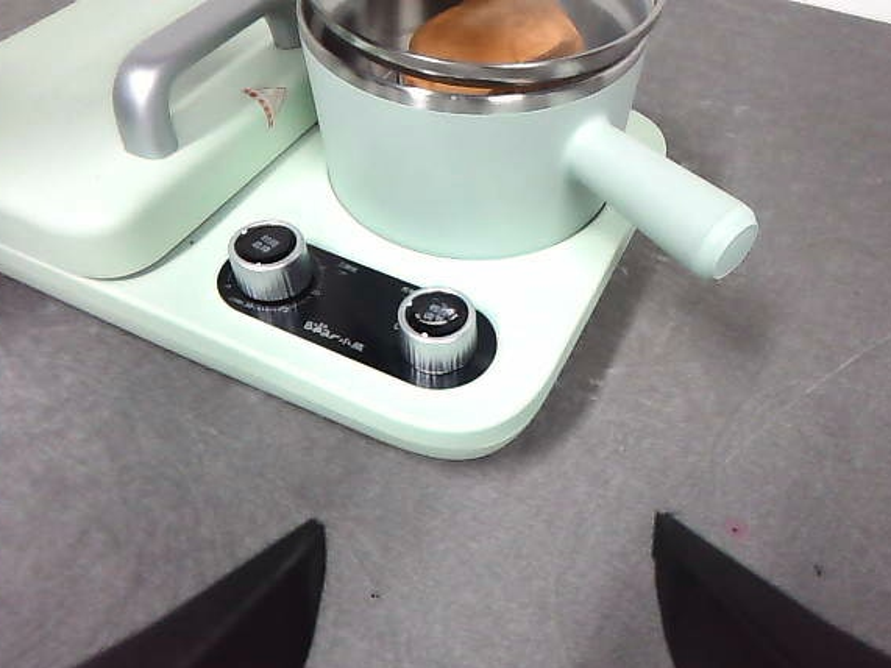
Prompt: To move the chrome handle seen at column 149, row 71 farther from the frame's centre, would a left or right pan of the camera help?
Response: right

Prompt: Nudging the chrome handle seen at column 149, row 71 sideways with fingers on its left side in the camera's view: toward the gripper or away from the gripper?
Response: toward the gripper

